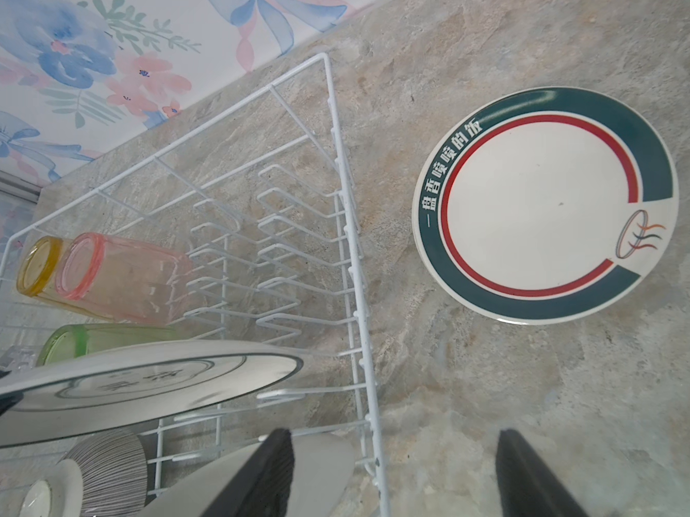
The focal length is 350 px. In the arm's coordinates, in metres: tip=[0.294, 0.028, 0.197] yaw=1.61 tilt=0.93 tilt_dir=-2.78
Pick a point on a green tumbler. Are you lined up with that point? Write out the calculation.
Green tumbler: at (85, 339)
Spot straight below the gripper: (491, 419)
Gap right in the image ≈ -0.314 m
Gap up in the image ≈ 0.061 m
Image right, in the arm's axes = (cos(yaw), sin(yaw)) = (cos(1.61), sin(1.61)) = (-0.039, 0.999)
Image up, in the arm's axes = (-sin(yaw), cos(yaw)) = (-0.999, -0.039)
Move = gap right · image right + gap up · image up = -0.314 · (-0.039, 0.999) + 0.061 · (-0.999, -0.039) = (-0.049, -0.316) m
Target = tip + move = (0.294, 0.028) + (-0.049, -0.316) = (0.245, -0.288) m
Length of the move = √((-0.049)² + (-0.316)²) = 0.320 m
Lined up (within 0.02 m)? 0.320 ≥ 0.02, so no
